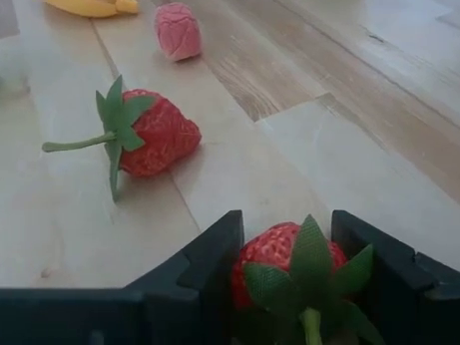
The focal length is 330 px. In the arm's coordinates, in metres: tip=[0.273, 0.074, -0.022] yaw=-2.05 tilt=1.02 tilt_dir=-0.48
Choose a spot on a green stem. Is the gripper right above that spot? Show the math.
Green stem: pixel (86, 144)
Where the gripper would land: (287, 230)
Gap right in the image ~ -0.069 m
Gap up in the image ~ 0.022 m
Image right, in the arm's axes = (cos(yaw), sin(yaw)) = (cos(-2.05), sin(-2.05)) = (-0.461, -0.887)
Image up, in the arm's axes = (-sin(yaw), cos(yaw)) = (0.887, -0.461)
Move = gap right * image right + gap up * image up = -0.069 * (-0.461, -0.887) + 0.022 * (0.887, -0.461) = (0.051, 0.051) m
Target = tip + move = (0.273, 0.074) + (0.051, 0.051) = (0.324, 0.125) m
Distance to move = sqrt(0.051**2 + 0.051**2) = 0.072 m
Lined up (within 0.02 m)? 0.072 >= 0.02, so no
